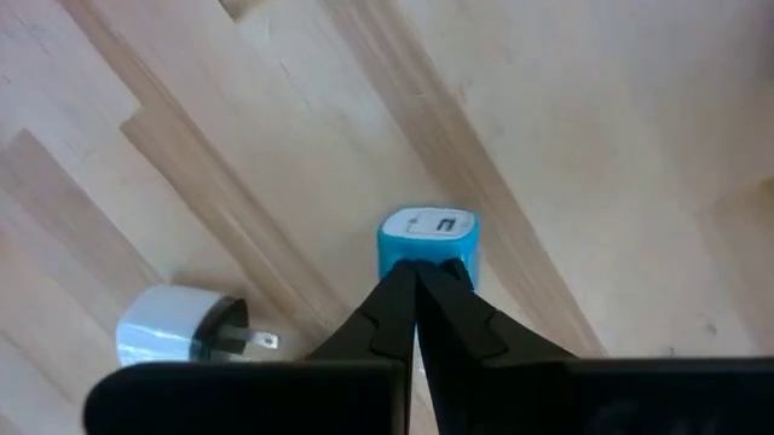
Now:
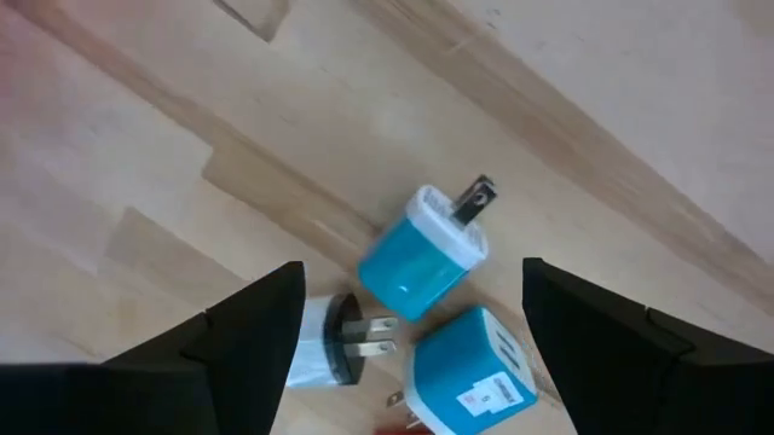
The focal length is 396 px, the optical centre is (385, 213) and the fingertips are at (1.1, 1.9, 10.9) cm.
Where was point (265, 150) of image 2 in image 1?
[195, 126]
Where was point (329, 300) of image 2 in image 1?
[216, 299]
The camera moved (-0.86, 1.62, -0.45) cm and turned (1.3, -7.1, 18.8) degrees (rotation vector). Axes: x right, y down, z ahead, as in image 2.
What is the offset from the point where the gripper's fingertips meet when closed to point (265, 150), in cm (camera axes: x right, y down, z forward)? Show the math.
Same point in image 1: (195, 126)
Lens distortion: small
With the camera's turn undone = (195, 126) rotated by (-1.3, 7.1, -18.8) degrees = (237, 194)
Parallax in y = 194 - 150 = 44 px
Pixels from centre = 194 - 213 = -19 px
Depth = (focal length · move down - pixels from centre · move ahead) / parallax = (396 · 1.62 - (-19) · (-0.45)) / 44 = (641.52 - 8.55) / 44 = 632.97 / 44 = 14.4 cm
Right of the camera = (x - centre x) · depth / focal length = (265 - 385) · 14.4 / 396 = -4.4 cm
Down from the camera = (y - centre y) · depth / focal length = (150 - 213) · 14.4 / 396 = -2.3 cm
From the fingertips = (right, down, depth) - fingertips = (-4.4, -2.3, 14.4) - (1.1, 1.9, 10.9) = (-5.5, -4.2, 3.5) cm
If I closed now, would that point be between the fingertips? no
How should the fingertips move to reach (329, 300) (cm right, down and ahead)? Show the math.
Same point in image 1: (216, 299)
Lens distortion: small
With the camera's turn undone = (216, 299) rotated by (-1.3, 7.1, -18.8) degrees = (306, 345)
Parallax in y = 345 - 300 = 45 px
Pixels from centre = 345 - 213 = 132 px
Depth = (focal length · move down - pixels from centre · move ahead) / parallax = (396 · 1.62 - 132 · (-0.45)) / 45 = (641.52 - (-59.4)) / 45 = 700.92 / 45 = 15.6 cm
Right of the camera = (x - centre x) · depth / focal length = (329 - 385) · 15.6 / 396 = -2.2 cm
Down from the camera = (y - centre y) · depth / focal length = (300 - 213) · 15.6 / 396 = 3.4 cm
From the fingertips = (right, down, depth) - fingertips = (-2.2, 3.4, 15.6) - (1.1, 1.9, 10.9) = (-3.3, 1.5, 4.7) cm
If I closed now, would that point be between the fingertips? no
